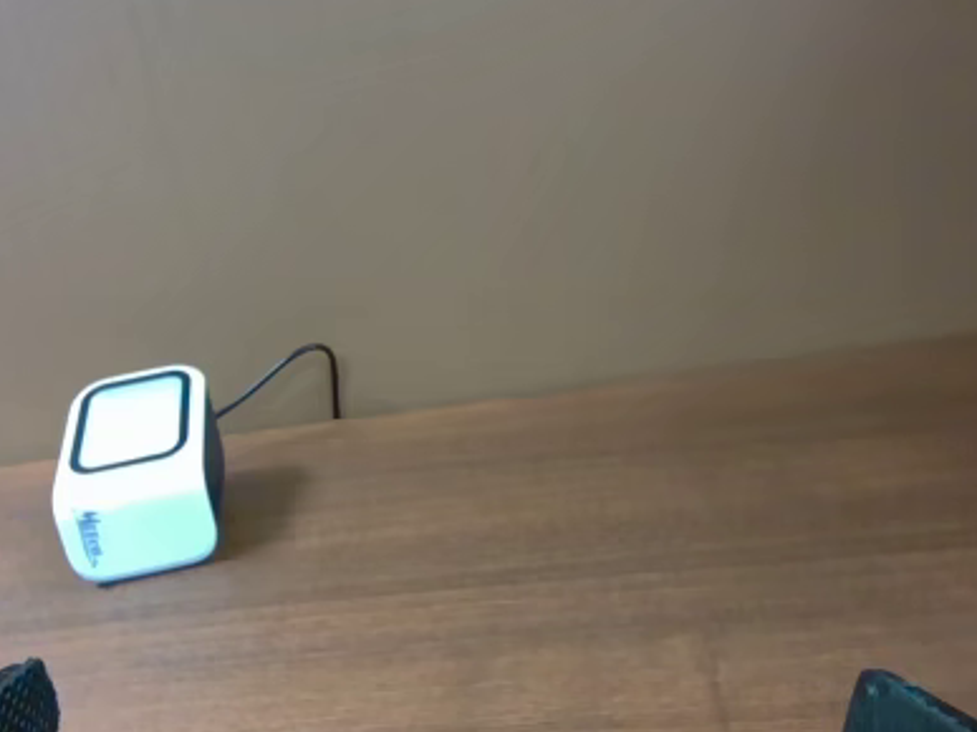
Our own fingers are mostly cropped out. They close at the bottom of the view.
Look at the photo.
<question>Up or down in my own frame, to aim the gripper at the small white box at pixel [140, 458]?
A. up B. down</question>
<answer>B.</answer>
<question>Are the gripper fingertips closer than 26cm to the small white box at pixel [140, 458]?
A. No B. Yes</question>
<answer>A.</answer>
